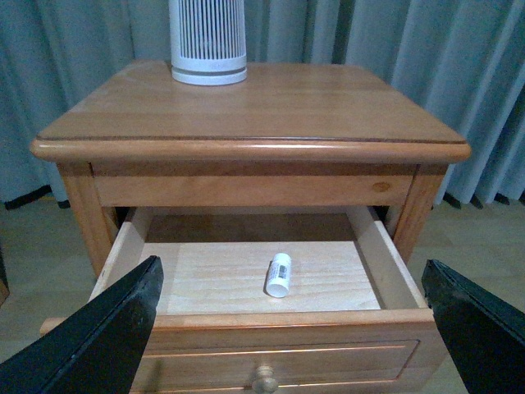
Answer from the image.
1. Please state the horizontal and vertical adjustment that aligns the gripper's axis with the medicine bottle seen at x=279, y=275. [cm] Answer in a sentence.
It's 1.4 centimeters to the right and 23.1 centimeters down.
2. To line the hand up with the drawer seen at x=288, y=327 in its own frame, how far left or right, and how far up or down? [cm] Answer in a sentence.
Aligning the claw with the drawer seen at x=288, y=327 in the end effector's frame takes 1.4 centimeters to the right and 16.6 centimeters down.
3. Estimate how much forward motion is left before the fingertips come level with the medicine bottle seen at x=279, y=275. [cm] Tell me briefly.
About 24.8 centimeters, forward only.
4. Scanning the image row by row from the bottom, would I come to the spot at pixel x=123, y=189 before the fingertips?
No.
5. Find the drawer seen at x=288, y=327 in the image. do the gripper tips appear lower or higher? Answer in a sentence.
In the image, the gripper tips appear higher than the drawer seen at x=288, y=327.
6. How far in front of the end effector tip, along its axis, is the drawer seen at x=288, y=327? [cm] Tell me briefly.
11.2 centimeters along the approach axis.
